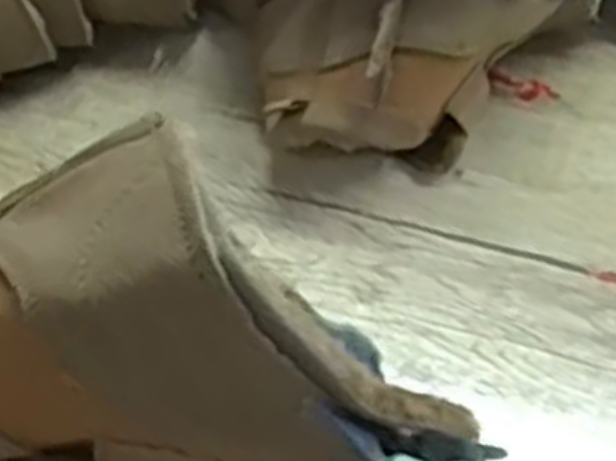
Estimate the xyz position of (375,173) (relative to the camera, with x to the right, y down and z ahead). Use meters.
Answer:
(0.042, -0.035, 0.725)

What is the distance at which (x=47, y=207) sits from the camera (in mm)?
317

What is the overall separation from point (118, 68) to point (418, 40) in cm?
22.9

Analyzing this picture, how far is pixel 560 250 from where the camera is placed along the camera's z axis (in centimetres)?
69.5

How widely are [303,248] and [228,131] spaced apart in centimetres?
10.6

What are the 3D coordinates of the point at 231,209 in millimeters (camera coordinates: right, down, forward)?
(-46, -13, 695)

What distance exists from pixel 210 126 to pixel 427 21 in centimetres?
15.8

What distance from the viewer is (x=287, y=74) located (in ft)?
2.29

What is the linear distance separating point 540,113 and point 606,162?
57 millimetres

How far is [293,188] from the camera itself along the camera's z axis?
71.5 centimetres

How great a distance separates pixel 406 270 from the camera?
0.67m

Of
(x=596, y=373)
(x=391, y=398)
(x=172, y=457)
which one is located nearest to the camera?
(x=391, y=398)

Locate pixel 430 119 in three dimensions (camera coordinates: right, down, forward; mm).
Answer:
(73, -67, 700)

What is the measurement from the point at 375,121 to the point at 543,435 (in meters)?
0.20

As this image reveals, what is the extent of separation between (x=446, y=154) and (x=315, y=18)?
11.6 centimetres

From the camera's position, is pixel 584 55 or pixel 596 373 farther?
pixel 584 55

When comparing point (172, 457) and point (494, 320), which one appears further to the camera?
point (494, 320)

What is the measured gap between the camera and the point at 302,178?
0.72 m

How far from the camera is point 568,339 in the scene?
0.64 metres

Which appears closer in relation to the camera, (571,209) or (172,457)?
(172,457)

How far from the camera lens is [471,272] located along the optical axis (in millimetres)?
674

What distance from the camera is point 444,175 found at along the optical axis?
72.7 cm

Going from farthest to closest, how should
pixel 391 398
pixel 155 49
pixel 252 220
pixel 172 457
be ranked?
pixel 155 49 > pixel 252 220 > pixel 172 457 > pixel 391 398
